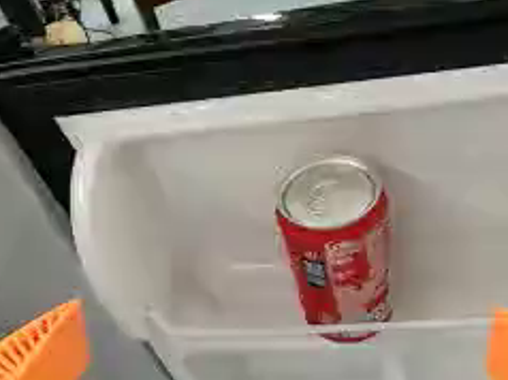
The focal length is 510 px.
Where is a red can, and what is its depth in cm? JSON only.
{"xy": [331, 203], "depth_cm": 25.2}
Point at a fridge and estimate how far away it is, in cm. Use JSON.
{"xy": [114, 171], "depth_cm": 27.8}
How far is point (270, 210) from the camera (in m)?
0.314
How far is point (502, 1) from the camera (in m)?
0.223
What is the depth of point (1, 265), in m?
0.361
